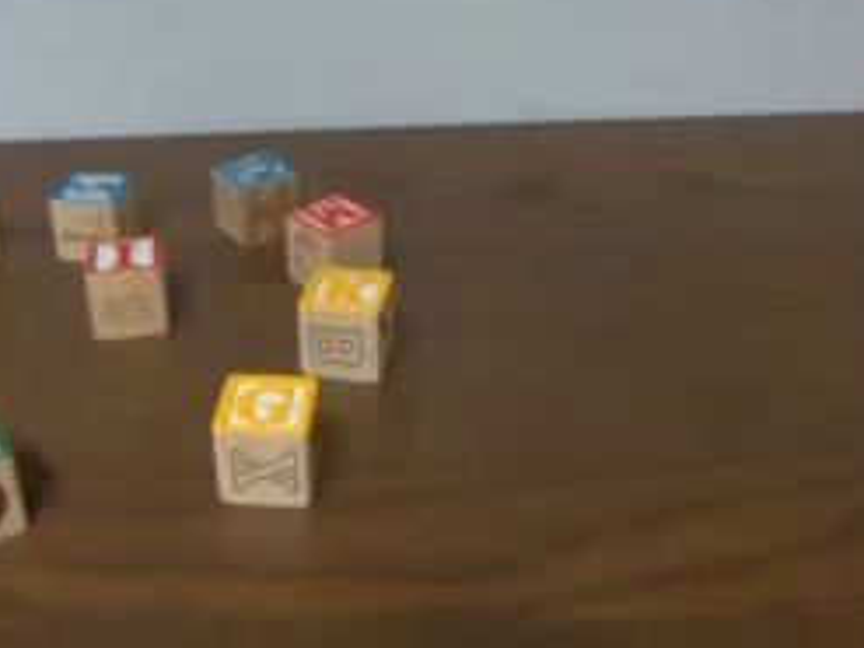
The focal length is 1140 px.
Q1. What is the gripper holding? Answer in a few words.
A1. Nothing visible

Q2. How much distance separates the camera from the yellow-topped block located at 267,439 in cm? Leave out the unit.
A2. 34.9

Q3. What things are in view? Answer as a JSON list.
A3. ["wooden letter blocks", "dark wooden surface", "pale wall"]

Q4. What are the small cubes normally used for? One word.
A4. Play

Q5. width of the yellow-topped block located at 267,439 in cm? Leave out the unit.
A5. 3.3

